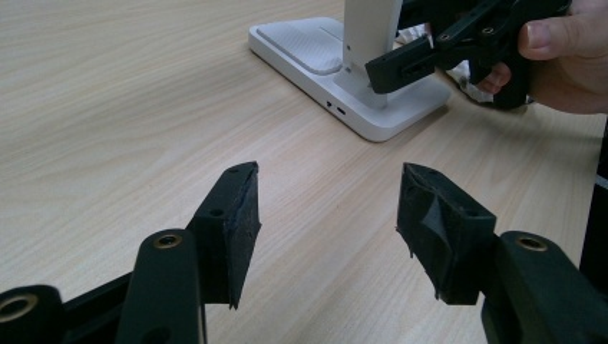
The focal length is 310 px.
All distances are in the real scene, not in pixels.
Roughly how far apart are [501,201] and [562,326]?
0.20 meters

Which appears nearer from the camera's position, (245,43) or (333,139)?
(333,139)

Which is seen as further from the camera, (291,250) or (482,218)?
(291,250)

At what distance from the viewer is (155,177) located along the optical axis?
0.18 meters

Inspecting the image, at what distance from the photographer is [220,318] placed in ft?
0.45

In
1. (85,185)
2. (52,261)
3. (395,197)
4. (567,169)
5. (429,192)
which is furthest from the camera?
(567,169)

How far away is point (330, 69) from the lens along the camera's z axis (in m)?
0.26

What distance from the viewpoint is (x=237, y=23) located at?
1.095 feet

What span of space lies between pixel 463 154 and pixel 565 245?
3.50 inches

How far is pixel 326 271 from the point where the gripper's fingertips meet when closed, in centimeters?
6.5

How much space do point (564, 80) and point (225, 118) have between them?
24.5cm

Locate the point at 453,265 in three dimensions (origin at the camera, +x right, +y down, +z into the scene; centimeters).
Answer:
(3.6, 2.3, 7.4)

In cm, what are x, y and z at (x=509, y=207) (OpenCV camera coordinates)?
(14.3, 2.4, 21.6)

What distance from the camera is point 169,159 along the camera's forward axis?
0.632 ft

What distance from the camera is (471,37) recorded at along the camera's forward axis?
189 mm

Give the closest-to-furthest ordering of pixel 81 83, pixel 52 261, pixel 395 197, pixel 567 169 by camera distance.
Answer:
pixel 52 261
pixel 395 197
pixel 81 83
pixel 567 169

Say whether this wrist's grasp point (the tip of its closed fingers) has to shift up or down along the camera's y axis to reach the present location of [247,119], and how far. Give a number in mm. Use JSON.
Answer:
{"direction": "up", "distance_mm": 46}

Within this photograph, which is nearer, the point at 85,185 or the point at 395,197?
the point at 85,185

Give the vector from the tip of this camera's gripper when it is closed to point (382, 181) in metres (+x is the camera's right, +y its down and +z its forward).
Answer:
(0.043, -0.001, 0.098)

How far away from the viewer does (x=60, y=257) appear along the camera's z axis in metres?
0.14

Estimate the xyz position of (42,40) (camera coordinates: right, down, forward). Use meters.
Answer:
(-0.215, -0.108, 0.254)

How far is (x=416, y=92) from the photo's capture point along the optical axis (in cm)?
27.0

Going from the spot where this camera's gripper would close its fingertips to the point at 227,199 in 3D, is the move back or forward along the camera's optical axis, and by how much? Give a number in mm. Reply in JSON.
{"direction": "back", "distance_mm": 37}

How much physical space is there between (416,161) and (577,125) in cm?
21.2

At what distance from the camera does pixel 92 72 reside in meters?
0.24

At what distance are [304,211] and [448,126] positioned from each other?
164 millimetres

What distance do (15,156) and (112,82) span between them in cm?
8.5
